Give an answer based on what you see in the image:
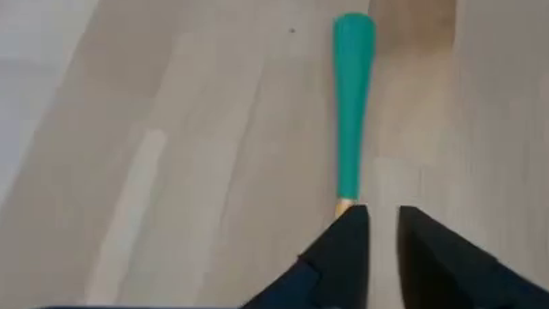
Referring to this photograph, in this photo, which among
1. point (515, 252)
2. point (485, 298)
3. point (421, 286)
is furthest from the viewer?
point (515, 252)

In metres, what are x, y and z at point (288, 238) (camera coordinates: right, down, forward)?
(0.006, 0.035, 0.183)

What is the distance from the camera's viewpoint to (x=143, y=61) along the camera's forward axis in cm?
22.2

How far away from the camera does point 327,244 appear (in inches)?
3.19

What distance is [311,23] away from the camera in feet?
0.741

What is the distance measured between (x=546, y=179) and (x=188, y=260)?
0.523 feet

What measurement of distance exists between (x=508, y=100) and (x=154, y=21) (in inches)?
7.13

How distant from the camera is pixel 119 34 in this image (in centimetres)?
23.0

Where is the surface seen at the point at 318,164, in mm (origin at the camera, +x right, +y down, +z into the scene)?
(20, 4, 195)

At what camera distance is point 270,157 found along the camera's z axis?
0.650 feet

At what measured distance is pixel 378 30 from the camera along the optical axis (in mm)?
222

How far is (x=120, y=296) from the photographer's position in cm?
17.9

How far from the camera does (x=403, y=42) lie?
0.218 metres

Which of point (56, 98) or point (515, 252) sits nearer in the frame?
point (515, 252)

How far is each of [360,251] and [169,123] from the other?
0.485 ft

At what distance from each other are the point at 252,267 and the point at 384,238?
0.181ft

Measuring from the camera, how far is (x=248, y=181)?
194mm

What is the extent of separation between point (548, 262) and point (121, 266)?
17.5 cm

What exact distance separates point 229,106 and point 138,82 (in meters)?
0.046

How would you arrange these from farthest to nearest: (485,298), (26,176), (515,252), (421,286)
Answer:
(26,176), (515,252), (421,286), (485,298)

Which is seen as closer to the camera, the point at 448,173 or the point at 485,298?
the point at 485,298

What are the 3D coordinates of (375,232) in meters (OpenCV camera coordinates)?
(0.042, 0.033, 0.182)
